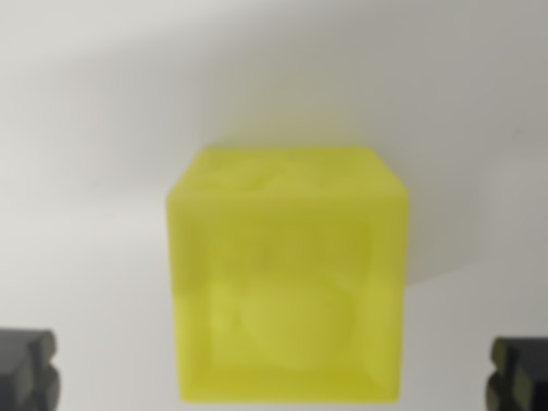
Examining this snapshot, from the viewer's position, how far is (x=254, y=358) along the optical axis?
5.32 inches

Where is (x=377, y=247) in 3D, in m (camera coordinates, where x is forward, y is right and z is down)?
(0.127, 0.024, 0.010)

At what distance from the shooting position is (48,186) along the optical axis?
0.176m

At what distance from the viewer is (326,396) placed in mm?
137

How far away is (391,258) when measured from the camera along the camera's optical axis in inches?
5.04

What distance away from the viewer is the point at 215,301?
0.131 m

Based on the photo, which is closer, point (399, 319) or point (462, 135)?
point (399, 319)

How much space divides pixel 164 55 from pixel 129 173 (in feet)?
0.125

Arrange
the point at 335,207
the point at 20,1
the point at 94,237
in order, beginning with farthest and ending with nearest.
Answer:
the point at 94,237 > the point at 20,1 > the point at 335,207

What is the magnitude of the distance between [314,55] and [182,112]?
0.044 meters

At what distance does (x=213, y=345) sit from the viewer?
134 mm

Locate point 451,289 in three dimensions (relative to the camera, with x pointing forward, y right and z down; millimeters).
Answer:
(185, 60, 28)

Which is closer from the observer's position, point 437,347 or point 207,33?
point 207,33

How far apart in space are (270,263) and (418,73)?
0.078 m

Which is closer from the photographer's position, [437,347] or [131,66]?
[131,66]

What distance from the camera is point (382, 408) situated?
0.651 ft

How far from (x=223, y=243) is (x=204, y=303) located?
0.016m

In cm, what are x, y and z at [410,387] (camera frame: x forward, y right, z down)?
(19.6, 4.8, 6.5)

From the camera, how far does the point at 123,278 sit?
0.606 ft

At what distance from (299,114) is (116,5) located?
62mm

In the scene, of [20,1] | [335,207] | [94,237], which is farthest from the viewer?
[94,237]

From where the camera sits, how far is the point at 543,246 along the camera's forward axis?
18.1 centimetres

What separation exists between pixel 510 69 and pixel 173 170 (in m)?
0.107
